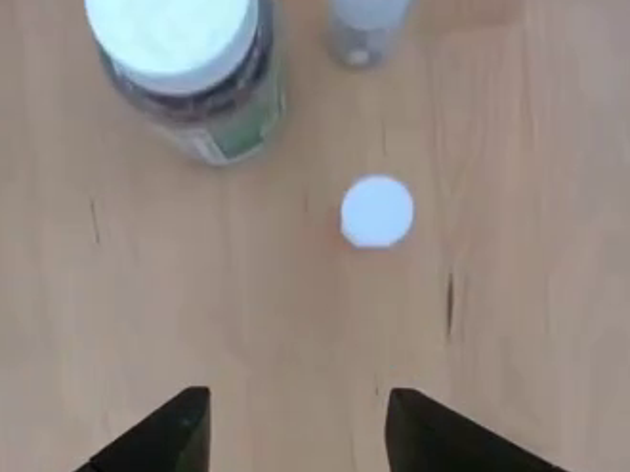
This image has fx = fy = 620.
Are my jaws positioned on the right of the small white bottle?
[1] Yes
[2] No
2
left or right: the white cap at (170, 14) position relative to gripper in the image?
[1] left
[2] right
1
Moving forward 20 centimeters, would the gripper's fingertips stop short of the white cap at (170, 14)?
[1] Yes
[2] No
2
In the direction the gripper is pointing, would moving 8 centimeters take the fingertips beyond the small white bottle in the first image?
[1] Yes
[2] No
2
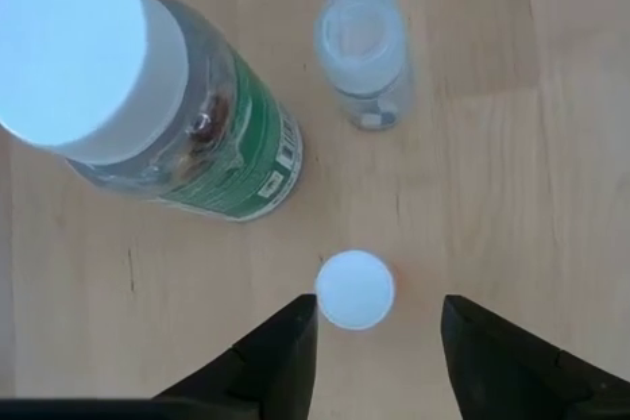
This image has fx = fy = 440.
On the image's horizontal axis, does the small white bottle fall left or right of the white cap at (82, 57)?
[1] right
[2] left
1
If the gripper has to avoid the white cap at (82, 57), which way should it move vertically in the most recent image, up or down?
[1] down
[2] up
1
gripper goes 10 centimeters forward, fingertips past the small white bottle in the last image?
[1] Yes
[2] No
1
